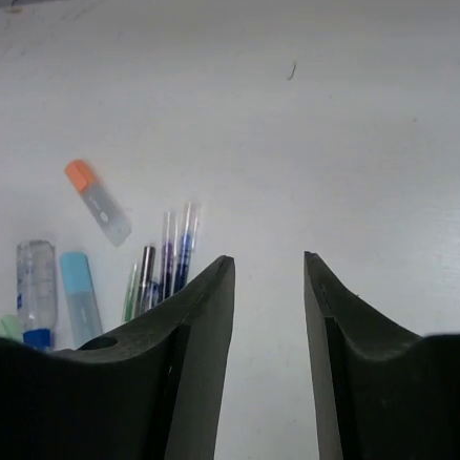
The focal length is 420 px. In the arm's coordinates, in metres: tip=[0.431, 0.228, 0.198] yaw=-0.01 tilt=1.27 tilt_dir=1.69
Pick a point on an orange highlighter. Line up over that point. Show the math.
Orange highlighter: at (107, 213)
Going straight down, the gripper lands at: (366, 318)
Gap right in the picture: about -0.251 m
Gap up in the picture: about 0.113 m
Picture right, in the arm's axes = (cos(yaw), sin(yaw)) = (cos(-0.01), sin(-0.01)) = (1.000, -0.010)
Picture up, in the arm's axes = (-sin(yaw), cos(yaw)) = (0.010, 1.000)
Move = gap right * picture right + gap up * picture up = -0.251 * (1.000, -0.010) + 0.113 * (0.010, 1.000) = (-0.250, 0.116) m
New position = tip + move = (0.431, 0.228) + (-0.250, 0.116) = (0.181, 0.344) m
Distance to move = sqrt((-0.250)^2 + 0.116^2) = 0.276 m
Lined up before moving (within 0.02 m)? 0.276 >= 0.02, so no
